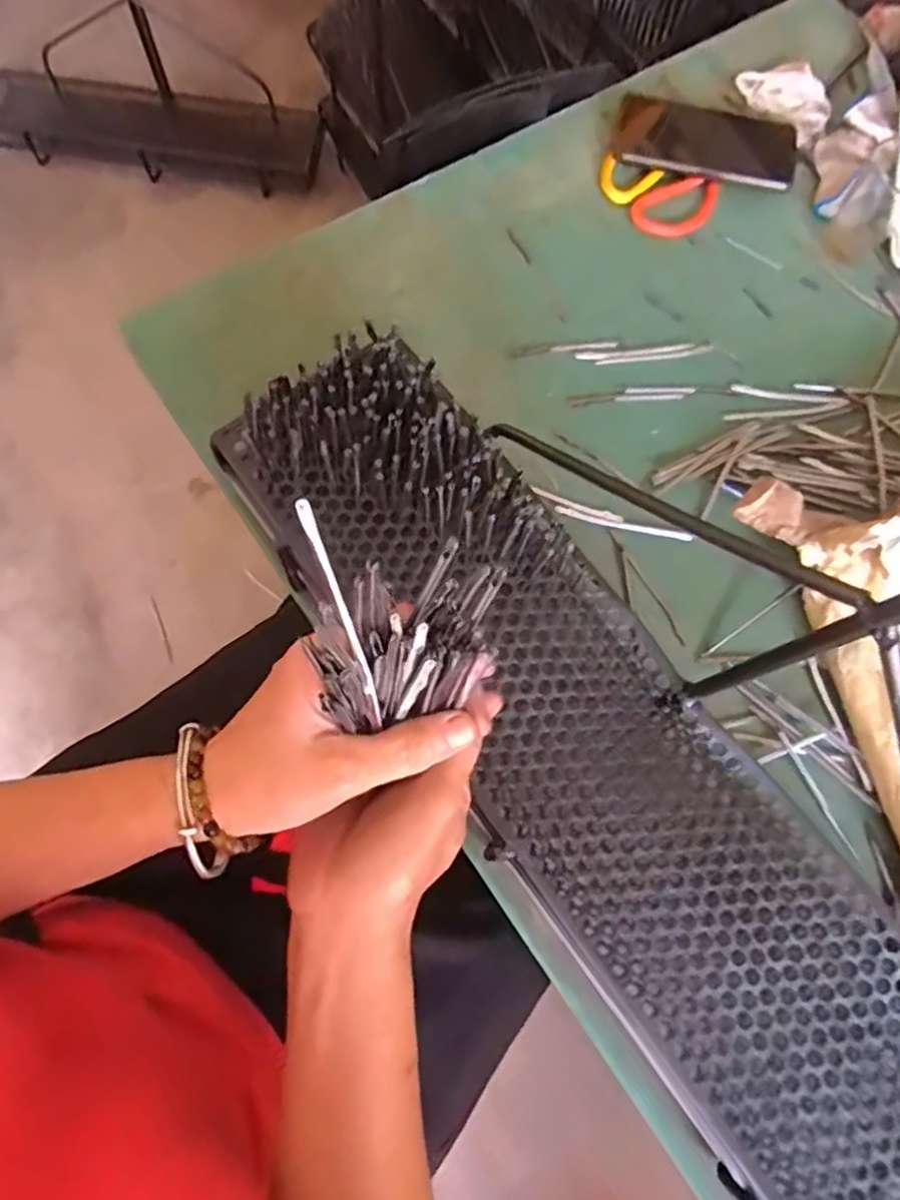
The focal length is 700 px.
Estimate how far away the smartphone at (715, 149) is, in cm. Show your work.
Edge pixels: (614, 126), (796, 159)
Real size across the line of sight ≈ 16.7 cm
Size in the image = √((796 - 614)² + (159 - 126)²) = 185 px
Depth = focal length · real size / size in the image = 700 · 16.7 / 185 = 63.2 cm
